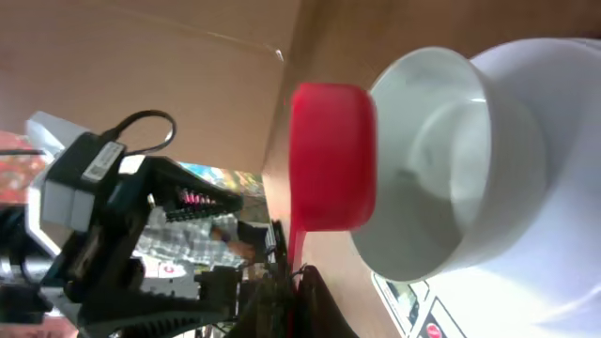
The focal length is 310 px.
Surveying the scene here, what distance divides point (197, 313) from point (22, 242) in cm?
12.4

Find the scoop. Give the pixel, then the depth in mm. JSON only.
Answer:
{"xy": [334, 154], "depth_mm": 85}

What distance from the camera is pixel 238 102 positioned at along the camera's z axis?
95.7 cm

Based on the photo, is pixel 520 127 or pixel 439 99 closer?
pixel 520 127

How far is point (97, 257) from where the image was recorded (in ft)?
0.658

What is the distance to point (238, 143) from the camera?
1.030 meters

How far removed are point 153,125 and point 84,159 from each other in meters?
0.822

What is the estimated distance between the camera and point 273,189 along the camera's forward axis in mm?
840

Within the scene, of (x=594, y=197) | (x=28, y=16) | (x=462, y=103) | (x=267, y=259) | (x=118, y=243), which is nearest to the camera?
(x=594, y=197)

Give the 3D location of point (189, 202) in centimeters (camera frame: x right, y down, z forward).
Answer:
(-9.8, 3.1, 27.5)

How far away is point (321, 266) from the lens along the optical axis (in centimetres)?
45.5

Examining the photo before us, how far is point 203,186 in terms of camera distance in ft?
0.846

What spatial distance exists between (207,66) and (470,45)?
78.5 centimetres

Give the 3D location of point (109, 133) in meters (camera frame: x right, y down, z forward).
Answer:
(-0.113, -0.021, 0.181)

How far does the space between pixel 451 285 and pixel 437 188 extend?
0.063 meters

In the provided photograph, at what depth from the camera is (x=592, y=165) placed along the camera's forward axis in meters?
0.117

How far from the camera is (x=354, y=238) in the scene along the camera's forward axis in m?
0.191

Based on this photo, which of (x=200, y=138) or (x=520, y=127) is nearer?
(x=520, y=127)

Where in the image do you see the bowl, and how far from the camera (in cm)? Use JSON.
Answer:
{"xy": [441, 161], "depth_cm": 19.3}
